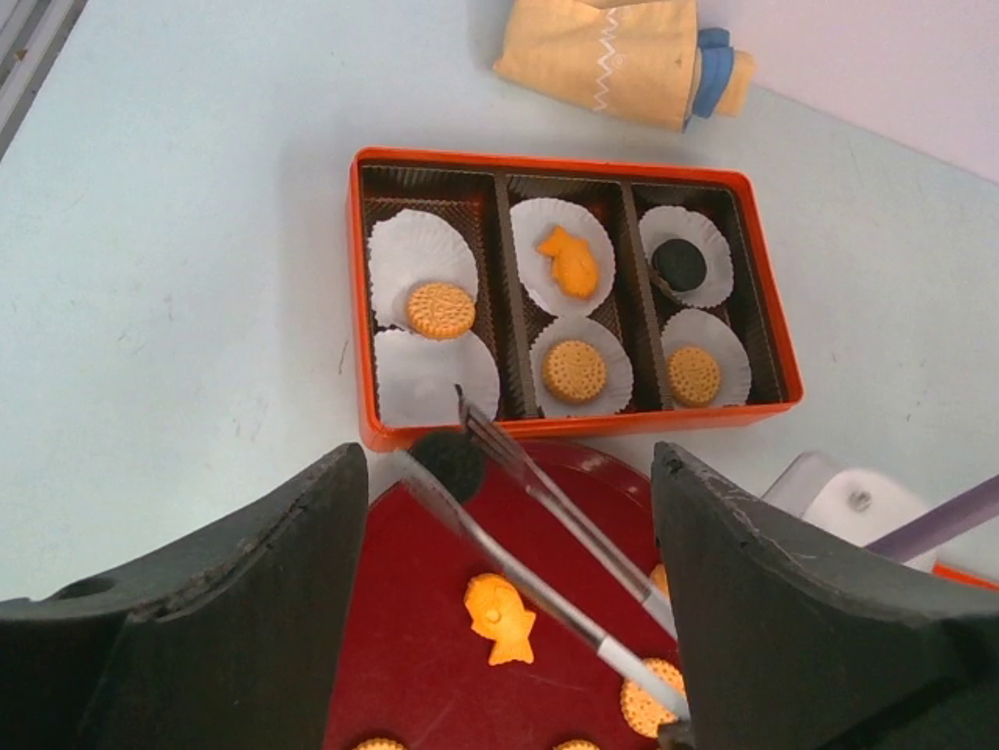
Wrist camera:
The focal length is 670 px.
- If the paper cup slid steadily leftward across the picture while the black disc stayed put, would their side-to-side gap shrink at first?
- No.
- Shifting the black disc which way, left or right in the camera view, would widen the horizontal gap between it and the paper cup?
- Right.
